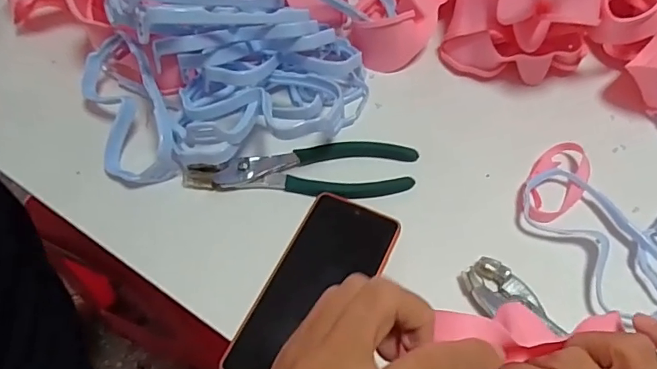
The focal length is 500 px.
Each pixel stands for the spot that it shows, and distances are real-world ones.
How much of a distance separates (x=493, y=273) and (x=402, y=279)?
15.4cm

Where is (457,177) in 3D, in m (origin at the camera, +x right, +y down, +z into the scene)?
(0.145, -0.008, 0.536)

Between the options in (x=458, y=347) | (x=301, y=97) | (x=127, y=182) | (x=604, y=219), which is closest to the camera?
(x=458, y=347)

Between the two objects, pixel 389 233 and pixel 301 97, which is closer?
pixel 389 233

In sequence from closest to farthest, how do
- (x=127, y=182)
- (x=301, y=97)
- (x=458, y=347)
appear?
(x=458, y=347) < (x=127, y=182) < (x=301, y=97)

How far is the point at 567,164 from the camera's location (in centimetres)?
44.3

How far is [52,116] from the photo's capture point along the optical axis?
0.518 metres

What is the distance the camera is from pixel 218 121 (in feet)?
1.495

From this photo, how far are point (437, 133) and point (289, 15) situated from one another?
20.4cm

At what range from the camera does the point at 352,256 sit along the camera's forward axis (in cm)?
40.2

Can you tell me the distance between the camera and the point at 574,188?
424 mm

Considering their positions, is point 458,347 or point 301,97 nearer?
point 458,347

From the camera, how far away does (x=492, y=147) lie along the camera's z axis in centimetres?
52.3

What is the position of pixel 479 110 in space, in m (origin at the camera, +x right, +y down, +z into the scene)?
(0.167, -0.081, 0.525)

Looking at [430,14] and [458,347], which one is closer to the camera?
[458,347]

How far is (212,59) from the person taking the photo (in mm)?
452

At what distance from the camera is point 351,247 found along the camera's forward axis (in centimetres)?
40.6

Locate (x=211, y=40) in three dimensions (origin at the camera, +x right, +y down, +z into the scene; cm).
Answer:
(-9.9, -12.5, 44.1)

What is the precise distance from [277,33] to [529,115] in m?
0.271

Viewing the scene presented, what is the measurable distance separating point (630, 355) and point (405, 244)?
34.9 centimetres

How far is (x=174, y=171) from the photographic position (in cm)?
45.7

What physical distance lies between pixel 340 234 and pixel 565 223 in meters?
0.196

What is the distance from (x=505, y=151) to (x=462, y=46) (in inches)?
4.77
